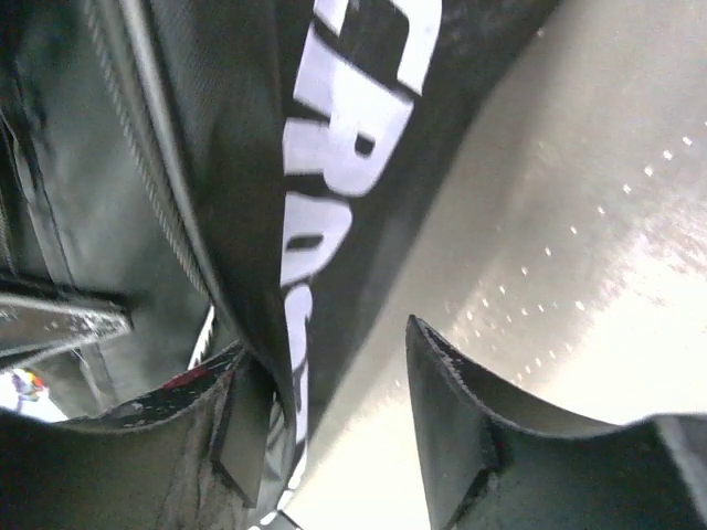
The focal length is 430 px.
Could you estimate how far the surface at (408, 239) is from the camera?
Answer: 9.6 in
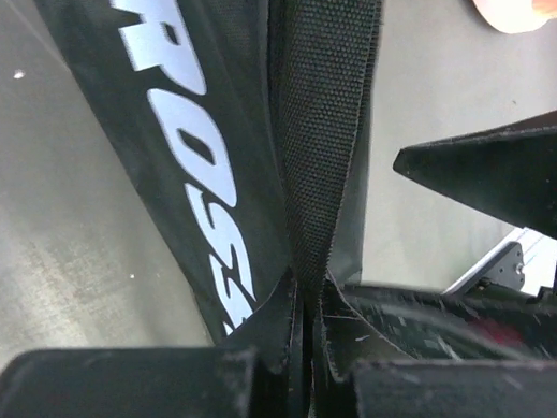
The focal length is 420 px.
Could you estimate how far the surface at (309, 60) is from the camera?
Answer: 3.2 in
